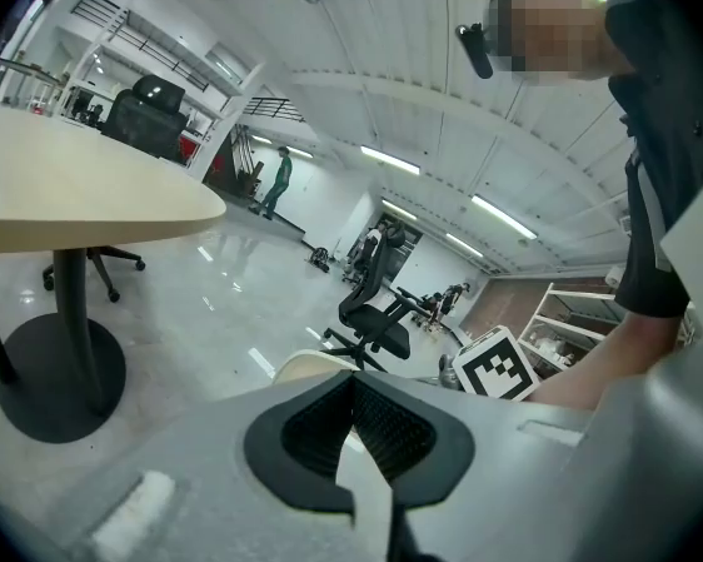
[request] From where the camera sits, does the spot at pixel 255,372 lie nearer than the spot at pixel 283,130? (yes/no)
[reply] Yes.
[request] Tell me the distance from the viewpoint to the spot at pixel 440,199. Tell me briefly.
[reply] Estimated at 3.99 m.
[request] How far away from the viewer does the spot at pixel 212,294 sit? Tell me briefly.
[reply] 1.19 m.
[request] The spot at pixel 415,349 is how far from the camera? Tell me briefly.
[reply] I'd estimate 2.73 m.
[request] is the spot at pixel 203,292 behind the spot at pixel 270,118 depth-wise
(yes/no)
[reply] No.
